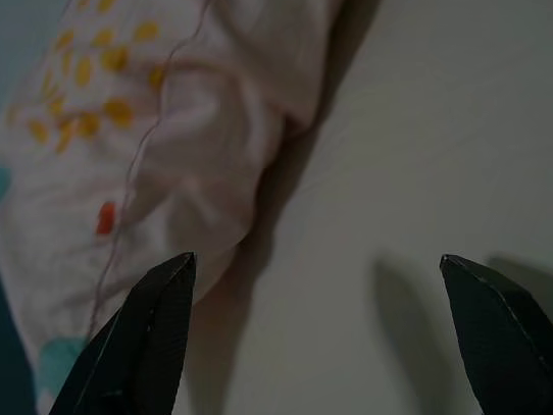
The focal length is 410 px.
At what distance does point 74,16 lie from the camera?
0.21 m

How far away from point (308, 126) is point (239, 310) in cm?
11.8

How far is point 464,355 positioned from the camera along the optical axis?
0.10 metres

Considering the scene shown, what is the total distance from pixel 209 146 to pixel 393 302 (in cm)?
10.8

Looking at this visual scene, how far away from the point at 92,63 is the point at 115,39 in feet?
0.05

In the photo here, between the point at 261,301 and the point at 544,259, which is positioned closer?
the point at 544,259

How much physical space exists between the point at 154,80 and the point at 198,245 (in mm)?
80

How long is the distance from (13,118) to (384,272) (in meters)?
0.21

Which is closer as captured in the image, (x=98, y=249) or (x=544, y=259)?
(x=544, y=259)

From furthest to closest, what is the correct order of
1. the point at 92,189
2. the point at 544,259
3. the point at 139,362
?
the point at 92,189
the point at 544,259
the point at 139,362

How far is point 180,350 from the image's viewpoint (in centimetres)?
9.5

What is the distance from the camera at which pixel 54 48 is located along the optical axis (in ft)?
0.72

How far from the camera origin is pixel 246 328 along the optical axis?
244 mm

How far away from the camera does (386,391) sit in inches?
6.11

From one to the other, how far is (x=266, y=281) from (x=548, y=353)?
0.18 m

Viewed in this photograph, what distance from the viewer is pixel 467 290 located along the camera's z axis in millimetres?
97

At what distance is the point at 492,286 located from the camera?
86mm

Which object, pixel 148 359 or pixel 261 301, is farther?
pixel 261 301

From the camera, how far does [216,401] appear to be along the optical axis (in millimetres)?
245

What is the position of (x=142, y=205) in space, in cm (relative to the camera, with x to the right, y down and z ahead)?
(-6.0, -0.1, 18.8)

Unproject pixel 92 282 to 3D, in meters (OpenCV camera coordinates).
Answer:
(-0.081, 0.033, 0.183)

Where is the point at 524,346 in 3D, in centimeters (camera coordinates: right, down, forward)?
(4.5, 2.5, 7.4)

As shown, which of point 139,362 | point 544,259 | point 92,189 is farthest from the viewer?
point 92,189
